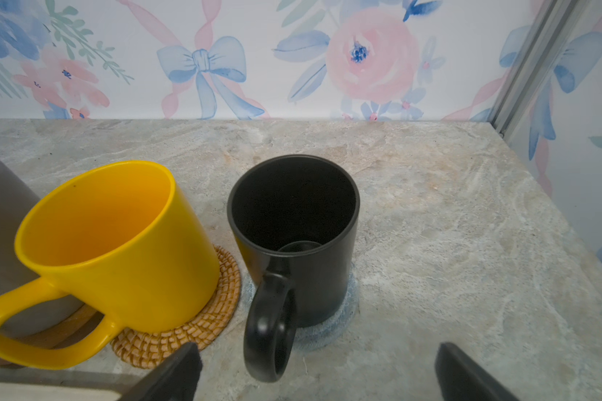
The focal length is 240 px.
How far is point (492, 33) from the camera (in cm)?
35.8
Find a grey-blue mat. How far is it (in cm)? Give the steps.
Position in the image: (342, 316)
Endpoints: (302, 351), (358, 288)
Span in pixels = √((358 − 302)² + (351 − 288)²) = 84 px
True span ≈ 6.6 cm
Distance = focal length × true span / span in pixels = 240 × 6.6 / 84 = 18.9 cm
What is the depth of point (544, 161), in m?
0.359
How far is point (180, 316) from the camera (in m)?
0.180
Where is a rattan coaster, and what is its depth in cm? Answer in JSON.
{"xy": [199, 323], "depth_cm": 19.7}
